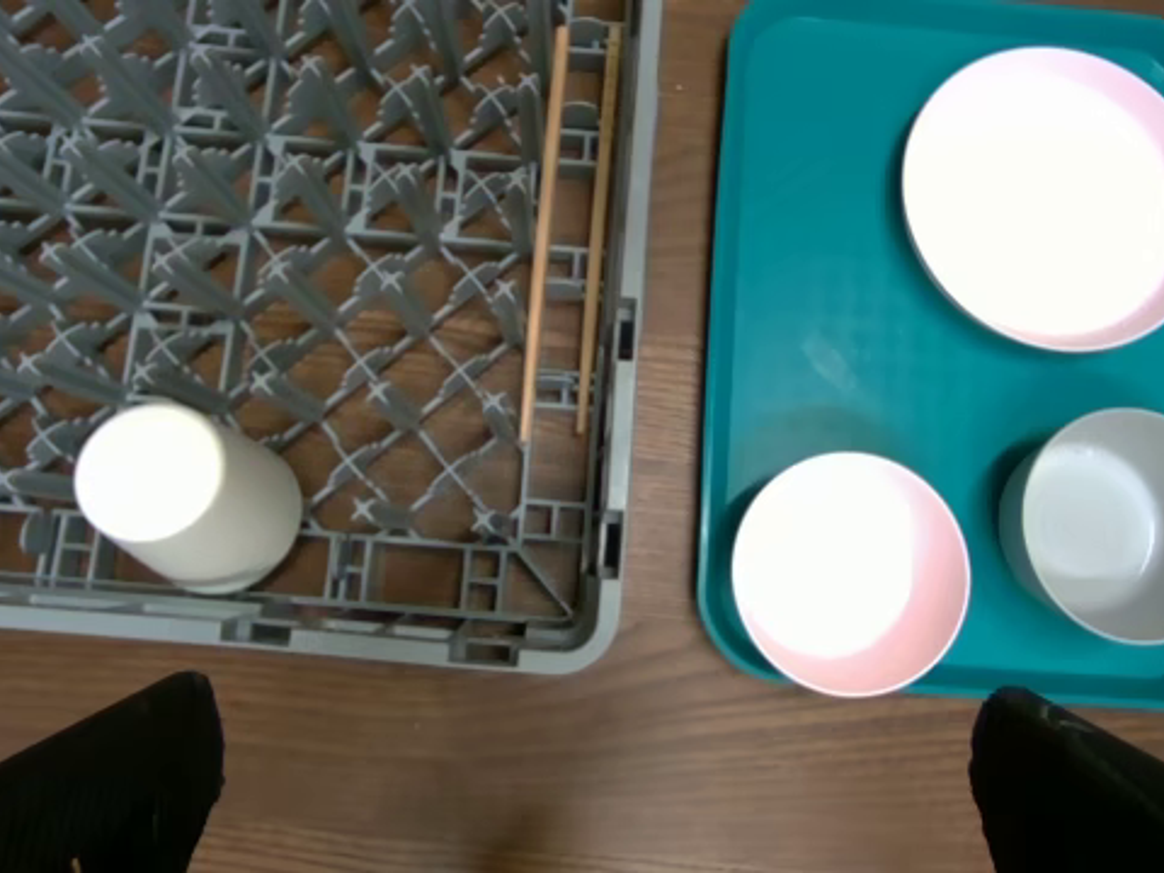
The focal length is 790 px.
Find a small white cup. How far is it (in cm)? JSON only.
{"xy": [187, 488], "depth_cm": 30.3}
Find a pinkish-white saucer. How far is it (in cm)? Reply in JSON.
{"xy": [1053, 170], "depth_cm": 47.2}
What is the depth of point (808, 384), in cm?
45.1
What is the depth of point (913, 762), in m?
0.425
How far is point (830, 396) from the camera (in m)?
0.450
